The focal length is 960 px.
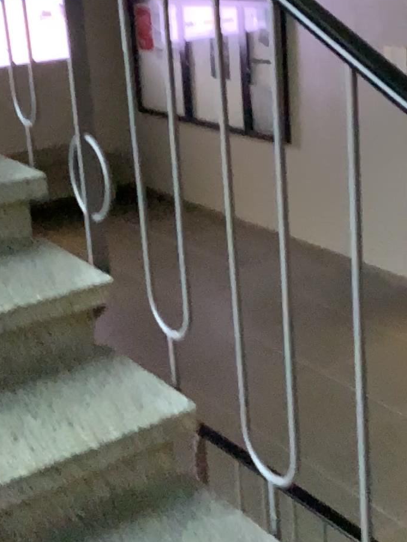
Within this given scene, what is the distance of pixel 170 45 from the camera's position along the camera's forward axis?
1.54m

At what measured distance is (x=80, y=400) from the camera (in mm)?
1779

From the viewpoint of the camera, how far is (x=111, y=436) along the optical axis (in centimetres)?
164

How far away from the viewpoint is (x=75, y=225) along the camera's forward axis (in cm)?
214

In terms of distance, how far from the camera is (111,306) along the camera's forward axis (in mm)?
2002

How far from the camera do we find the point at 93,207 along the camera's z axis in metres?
1.94

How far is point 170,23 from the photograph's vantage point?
1.53 m

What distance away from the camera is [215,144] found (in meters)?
1.51

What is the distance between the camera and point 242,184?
1489 millimetres
